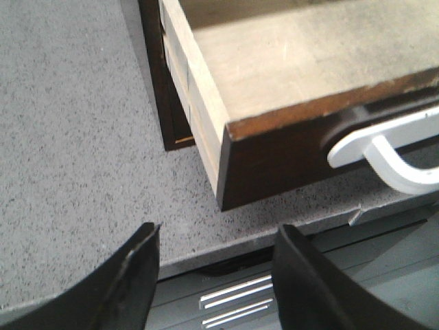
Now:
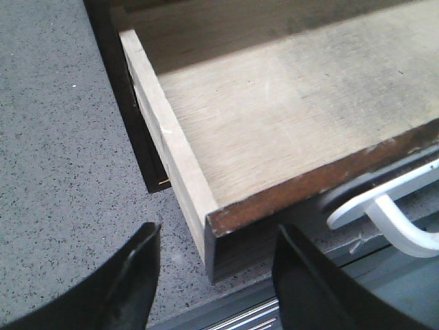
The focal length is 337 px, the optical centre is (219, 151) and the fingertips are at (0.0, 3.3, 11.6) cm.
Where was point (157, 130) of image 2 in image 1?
[183, 72]
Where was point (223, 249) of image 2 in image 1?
[236, 163]
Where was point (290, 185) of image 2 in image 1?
[298, 108]
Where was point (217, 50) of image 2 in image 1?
[241, 13]
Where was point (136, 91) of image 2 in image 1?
[165, 41]
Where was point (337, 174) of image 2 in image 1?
[340, 103]
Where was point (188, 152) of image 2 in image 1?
[212, 84]
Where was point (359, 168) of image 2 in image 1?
[359, 99]
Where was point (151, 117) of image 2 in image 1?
[179, 58]
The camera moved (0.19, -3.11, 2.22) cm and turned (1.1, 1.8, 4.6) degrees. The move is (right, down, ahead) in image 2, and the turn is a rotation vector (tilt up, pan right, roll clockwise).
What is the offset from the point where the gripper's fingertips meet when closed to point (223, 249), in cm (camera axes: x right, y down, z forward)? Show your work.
Same point in image 1: (236, 163)
Lens distortion: small
Without the rotation = (236, 163) rotated by (-1.1, -1.8, -4.6) degrees = (227, 168)
Parallax in y = 168 − 249 = -81 px
Pixels from centre = 168 − 151 = 17 px
Depth = (focal length × move down − pixels from centre × move ahead) ÷ parallax = (337 × (-3.11) − 17 × 2.22) ÷ (-81) = (-1048.07 − 37.74) ÷ (-81) = -1085.81 ÷ (-81) = 13.4 cm
Right of the camera = (x − centre x) × depth ÷ focal length = (223 − 219) × 13.4 ÷ 337 = 0.2 cm
Down from the camera = (y − centre y) × depth ÷ focal length = (249 − 151) × 13.4 ÷ 337 = 3.9 cm
From the fingertips = (right, down, depth) − fingertips = (0.2, 3.9, 13.4) − (0.0, 3.3, 11.6) = (0.2, 0.6, 1.8) cm
Between the fingers? no
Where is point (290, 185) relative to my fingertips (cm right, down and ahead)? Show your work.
Same point in image 1: (298, 108)
Lens distortion: small
Without the rotation = (298, 108) rotated by (-1.1, -1.8, -4.6) degrees = (283, 109)
Parallax in y = 109 − 185 = -76 px
Pixels from centre = 109 − 151 = -42 px
Depth = (focal length × move down − pixels from centre × move ahead) ÷ parallax = (337 × (-3.11) − (-42) × 2.22) ÷ (-76) = (-1048.07 − (-93.24)) ÷ (-76) = -954.83 ÷ (-76) = 12.6 cm
Right of the camera = (x − centre x) × depth ÷ focal length = (290 − 219) × 12.6 ÷ 337 = 2.7 cm
Down from the camera = (y − centre y) × depth ÷ focal length = (185 − 151) × 12.6 ÷ 337 = 1.3 cm
From the fingertips = (right, down, depth) − fingertips = (2.7, 1.3, 12.6) − (0.0, 3.3, 11.6) = (2.7, -2.0, 1.0) cm
Between the fingers? no
